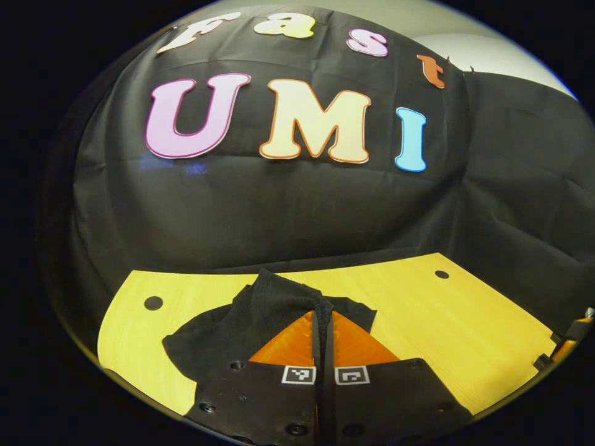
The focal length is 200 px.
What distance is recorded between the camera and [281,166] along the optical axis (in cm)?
51.8

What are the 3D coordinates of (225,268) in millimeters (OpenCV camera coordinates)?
(-226, 157, 567)

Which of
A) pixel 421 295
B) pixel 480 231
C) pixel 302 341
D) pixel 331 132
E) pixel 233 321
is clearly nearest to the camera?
pixel 302 341

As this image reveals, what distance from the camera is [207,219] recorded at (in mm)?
509

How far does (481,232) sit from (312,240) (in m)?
0.782

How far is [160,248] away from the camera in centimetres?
49.7

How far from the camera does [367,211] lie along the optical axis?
63.0 cm

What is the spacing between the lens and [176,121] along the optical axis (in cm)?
39.7

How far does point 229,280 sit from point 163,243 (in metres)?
0.257

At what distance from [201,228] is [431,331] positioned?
642 mm

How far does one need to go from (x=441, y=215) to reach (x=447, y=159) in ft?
1.017

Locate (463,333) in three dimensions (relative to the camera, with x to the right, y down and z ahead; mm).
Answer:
(349, 282, 243)

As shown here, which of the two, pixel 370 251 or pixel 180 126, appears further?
pixel 370 251

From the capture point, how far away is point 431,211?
28.44 inches

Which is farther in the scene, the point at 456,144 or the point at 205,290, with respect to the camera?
the point at 456,144

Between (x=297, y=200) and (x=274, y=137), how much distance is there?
0.699ft

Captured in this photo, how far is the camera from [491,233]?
0.544 m

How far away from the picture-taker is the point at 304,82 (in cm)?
44.3

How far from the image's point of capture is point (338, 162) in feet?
1.819

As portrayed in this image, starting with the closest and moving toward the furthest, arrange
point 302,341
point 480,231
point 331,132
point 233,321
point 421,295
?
point 302,341, point 233,321, point 421,295, point 331,132, point 480,231

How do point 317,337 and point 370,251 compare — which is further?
point 370,251

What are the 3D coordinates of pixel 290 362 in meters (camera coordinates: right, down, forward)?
(-0.006, 0.073, 0.070)

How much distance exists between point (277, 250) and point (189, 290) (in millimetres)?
300
